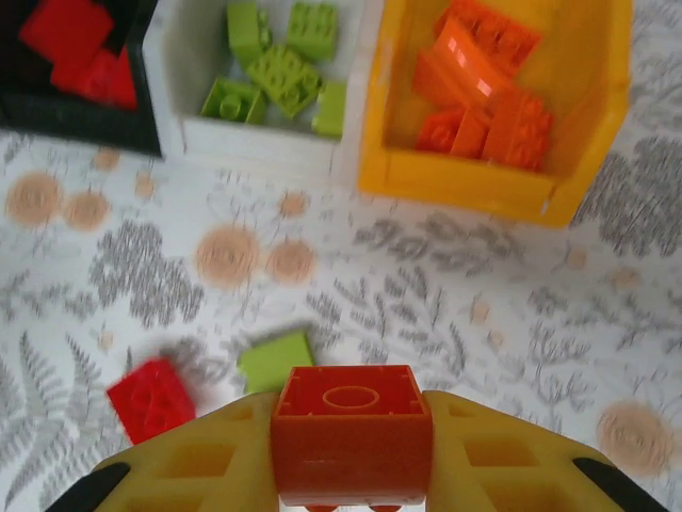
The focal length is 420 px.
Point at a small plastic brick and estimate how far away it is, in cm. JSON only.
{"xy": [352, 417], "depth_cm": 7.4}
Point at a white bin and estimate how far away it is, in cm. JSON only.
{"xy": [257, 144], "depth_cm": 23.7}
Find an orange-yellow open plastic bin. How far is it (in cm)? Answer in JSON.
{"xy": [469, 176], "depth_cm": 22.6}
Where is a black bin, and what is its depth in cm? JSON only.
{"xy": [97, 122], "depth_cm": 24.7}
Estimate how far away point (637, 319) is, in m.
0.244
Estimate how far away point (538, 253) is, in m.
0.256
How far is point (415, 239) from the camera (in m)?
0.263
